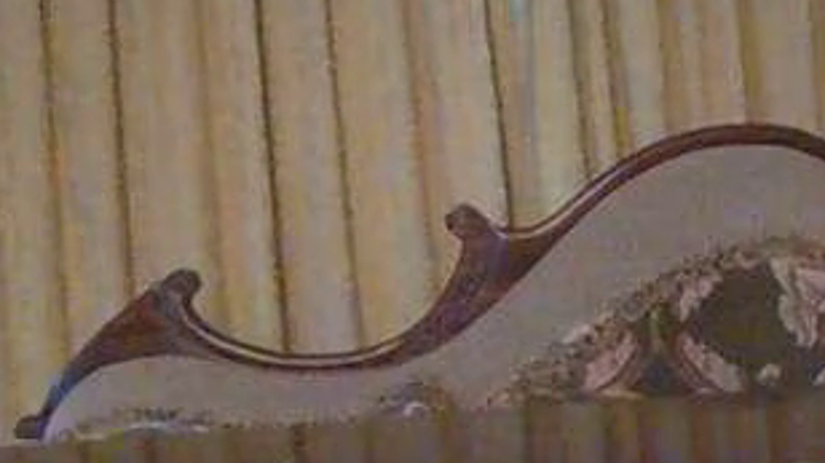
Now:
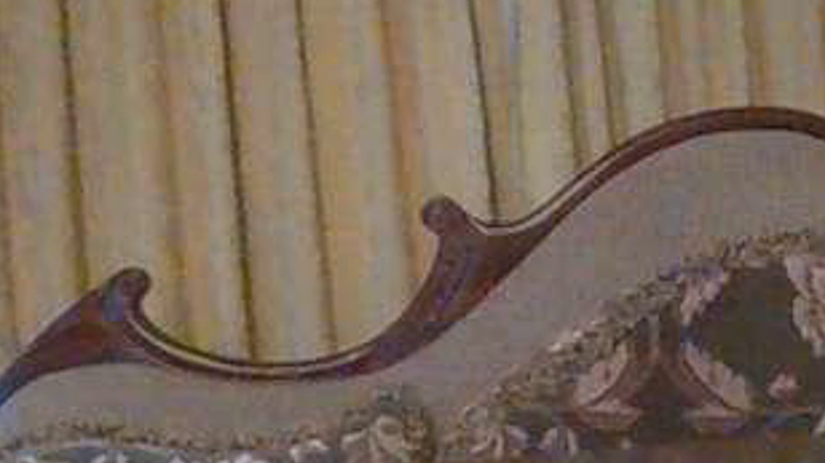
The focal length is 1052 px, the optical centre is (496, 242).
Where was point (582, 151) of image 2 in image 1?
[592, 162]
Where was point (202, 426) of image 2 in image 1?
[250, 411]
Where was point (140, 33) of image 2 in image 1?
[185, 54]
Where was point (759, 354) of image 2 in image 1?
[749, 345]
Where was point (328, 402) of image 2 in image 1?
[363, 390]
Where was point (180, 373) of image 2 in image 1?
[228, 363]
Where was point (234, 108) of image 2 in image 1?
[271, 123]
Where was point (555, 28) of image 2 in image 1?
[566, 49]
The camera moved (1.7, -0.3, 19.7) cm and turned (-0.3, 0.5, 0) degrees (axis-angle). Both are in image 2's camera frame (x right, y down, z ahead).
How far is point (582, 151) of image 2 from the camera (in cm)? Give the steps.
Match in image 1: (592, 162)
Lens distortion: small
Without the rotation = (592, 162) rotated by (0.3, -0.5, 0) degrees = (583, 157)
Disparity in y = 157 - 151 = 6 px, too small to triangulate
Depth ≈ 229.0 cm
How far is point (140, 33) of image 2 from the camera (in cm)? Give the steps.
Match in image 1: (185, 54)
Lens distortion: small
Without the rotation = (185, 54) rotated by (0.3, -0.5, 0) degrees = (175, 48)
Disparity in x = 175 - 140 = 35 px
Pixels from centre = 175 - 496 = -321 px
Depth = (focal length × move right - pixels from centre × move ahead) / disparity = (1052 × 1.7 - (-321) × 19.7) / 35 = (1788.4 - (-6323.7)) / 35 = 8112.1 / 35 = 231.8 cm
